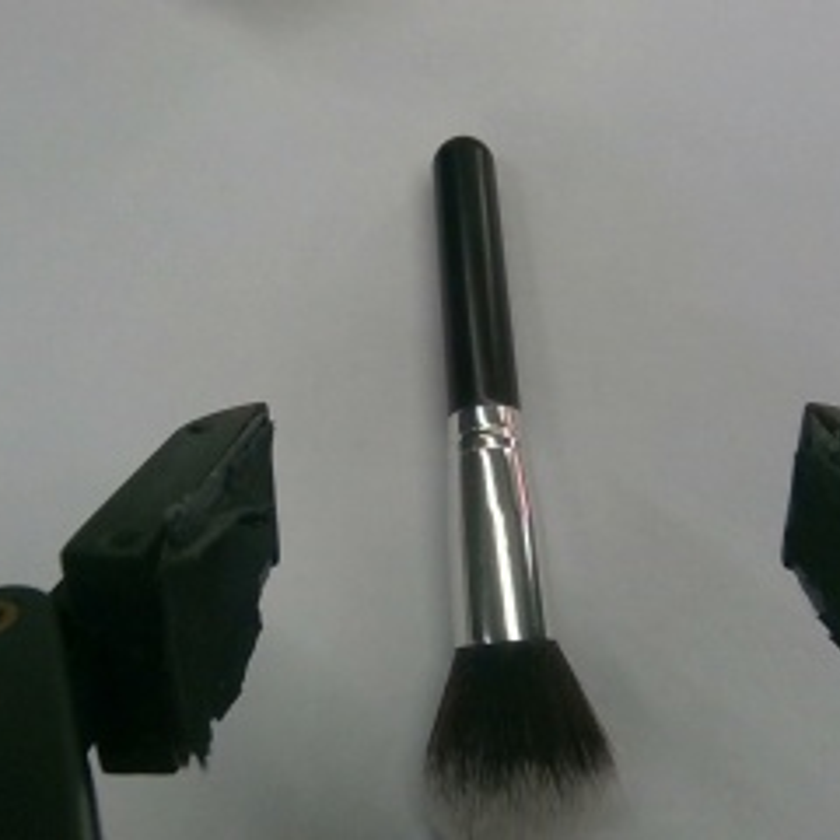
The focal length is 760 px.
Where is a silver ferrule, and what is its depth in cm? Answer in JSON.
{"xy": [495, 561], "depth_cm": 15.5}
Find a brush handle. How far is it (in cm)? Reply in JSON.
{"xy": [474, 274], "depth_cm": 18.2}
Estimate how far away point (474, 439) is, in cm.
16.6
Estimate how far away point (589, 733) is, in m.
0.142
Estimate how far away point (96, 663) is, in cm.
6.9
